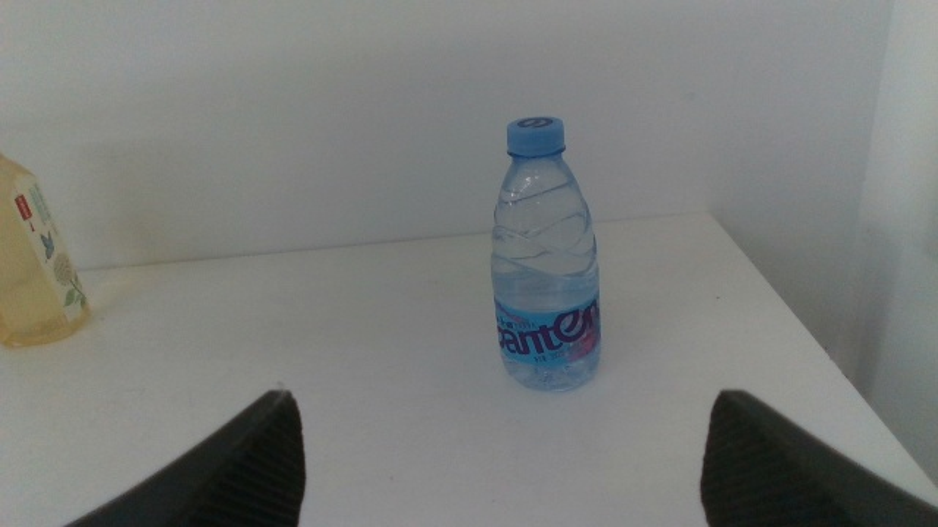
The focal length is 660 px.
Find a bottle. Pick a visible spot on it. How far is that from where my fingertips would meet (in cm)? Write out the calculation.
Where the fingertips would meet: at (506, 438), depth ≈ 11.9 cm
Bottle: at (545, 270), depth ≈ 37.2 cm
Ahead = object depth − fingertip depth = 37.2 − 11.9 = 25.3 cm
Right of the fingertips ≈ 3.6 cm
Down from the fingertips ≈ -2.7 cm
Straight-line distance = √(ahead² + right² + down²) = √(25.3² + 3.6² + (-2.7)²) = 25.7 cm
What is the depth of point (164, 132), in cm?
61.2
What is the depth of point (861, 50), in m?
0.56
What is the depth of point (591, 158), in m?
0.61
